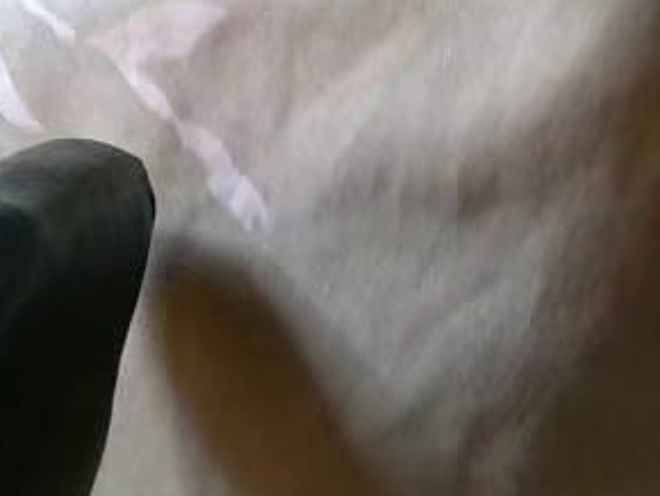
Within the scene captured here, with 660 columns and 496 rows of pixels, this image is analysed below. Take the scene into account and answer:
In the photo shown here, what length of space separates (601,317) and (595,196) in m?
0.013

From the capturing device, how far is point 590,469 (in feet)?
0.335

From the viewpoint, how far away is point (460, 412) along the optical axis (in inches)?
3.90

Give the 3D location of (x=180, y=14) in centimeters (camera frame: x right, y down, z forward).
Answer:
(-1.7, -2.8, 11.2)

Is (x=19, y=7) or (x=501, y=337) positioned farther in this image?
(x=19, y=7)

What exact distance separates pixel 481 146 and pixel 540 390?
2.7 centimetres

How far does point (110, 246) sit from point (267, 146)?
22 millimetres

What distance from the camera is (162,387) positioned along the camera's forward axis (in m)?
0.113

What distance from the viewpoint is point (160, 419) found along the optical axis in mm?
113

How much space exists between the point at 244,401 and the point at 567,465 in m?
0.038

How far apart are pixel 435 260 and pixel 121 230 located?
3.2 cm

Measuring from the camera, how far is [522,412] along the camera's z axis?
98mm

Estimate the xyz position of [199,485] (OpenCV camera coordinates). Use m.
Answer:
(-0.015, 0.028, 0.112)

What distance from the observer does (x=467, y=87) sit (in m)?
0.093

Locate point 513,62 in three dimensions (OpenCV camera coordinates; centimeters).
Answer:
(1.8, -1.9, 9.1)

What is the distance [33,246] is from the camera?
0.074 m

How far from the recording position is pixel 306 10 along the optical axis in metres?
0.105

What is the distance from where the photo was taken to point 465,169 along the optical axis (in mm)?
93

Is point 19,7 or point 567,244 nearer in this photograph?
point 567,244

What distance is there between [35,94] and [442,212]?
0.056 meters
